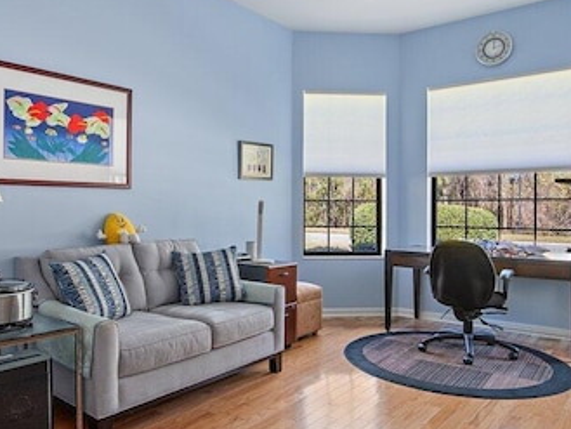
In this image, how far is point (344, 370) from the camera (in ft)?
11.9

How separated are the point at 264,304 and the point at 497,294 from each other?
70.5 inches

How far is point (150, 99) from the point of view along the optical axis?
375 centimetres

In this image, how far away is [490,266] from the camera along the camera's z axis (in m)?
3.76

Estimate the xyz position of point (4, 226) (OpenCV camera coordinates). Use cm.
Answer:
(-170, 7, 283)

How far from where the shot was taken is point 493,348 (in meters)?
4.27

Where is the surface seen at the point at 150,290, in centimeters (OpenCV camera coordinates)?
(-95, 53, 335)

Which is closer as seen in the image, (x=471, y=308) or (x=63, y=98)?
(x=63, y=98)

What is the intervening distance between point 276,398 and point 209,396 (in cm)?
42

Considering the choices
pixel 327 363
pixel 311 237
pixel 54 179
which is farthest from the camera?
pixel 311 237

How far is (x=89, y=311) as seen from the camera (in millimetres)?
2641

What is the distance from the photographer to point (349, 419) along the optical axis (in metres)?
2.79

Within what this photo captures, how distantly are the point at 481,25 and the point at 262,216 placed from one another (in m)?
2.85

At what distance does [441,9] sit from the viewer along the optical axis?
4.86 meters

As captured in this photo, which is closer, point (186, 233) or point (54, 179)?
point (54, 179)

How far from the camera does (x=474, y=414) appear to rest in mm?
2930

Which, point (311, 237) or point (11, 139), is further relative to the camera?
point (311, 237)

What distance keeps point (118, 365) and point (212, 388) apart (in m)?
0.95

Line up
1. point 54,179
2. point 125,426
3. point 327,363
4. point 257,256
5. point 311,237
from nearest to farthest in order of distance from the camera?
point 125,426, point 54,179, point 327,363, point 257,256, point 311,237

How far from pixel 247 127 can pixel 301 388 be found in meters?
2.52

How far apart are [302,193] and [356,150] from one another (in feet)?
2.45

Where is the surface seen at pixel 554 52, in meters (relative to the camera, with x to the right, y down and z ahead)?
(2.40, -1.45, 4.73)

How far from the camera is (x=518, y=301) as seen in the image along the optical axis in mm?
4874
